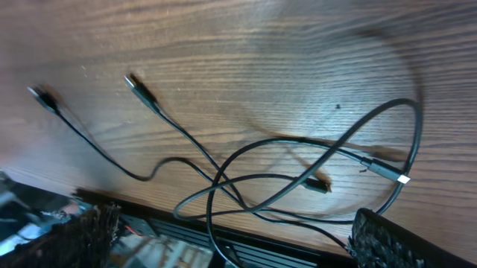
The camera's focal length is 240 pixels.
Is the black plug at (43, 97) to the gripper's left or to its right? Tell me briefly.
Answer:
I'd say left.
Is the gripper going to be short of the black plug at (43, 97) even after moving 40 cm in the direction it points? (yes/no)
Answer:
no
